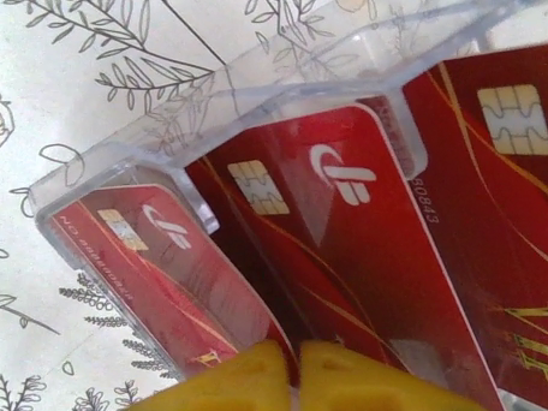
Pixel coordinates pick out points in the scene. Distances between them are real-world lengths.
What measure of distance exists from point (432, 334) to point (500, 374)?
46mm

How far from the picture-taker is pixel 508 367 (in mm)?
103

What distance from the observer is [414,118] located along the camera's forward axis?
0.251 ft

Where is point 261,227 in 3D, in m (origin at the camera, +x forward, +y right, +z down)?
(0.086, -0.002, 0.004)

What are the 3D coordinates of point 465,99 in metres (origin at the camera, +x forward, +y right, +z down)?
(0.067, 0.028, -0.015)

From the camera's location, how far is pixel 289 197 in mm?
75

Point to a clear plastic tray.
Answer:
(296,77)

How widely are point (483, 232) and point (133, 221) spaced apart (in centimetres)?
6.3

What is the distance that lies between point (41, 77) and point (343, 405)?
9.2cm

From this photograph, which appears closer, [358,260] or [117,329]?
[358,260]

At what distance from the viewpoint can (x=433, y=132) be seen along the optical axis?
0.076 meters

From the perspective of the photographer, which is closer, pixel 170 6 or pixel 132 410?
pixel 132 410

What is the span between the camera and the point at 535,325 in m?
0.088

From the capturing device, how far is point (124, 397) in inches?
5.27

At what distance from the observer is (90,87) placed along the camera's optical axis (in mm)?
109

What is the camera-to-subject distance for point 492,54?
0.194 feet

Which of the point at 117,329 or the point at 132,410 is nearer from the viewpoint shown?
the point at 132,410
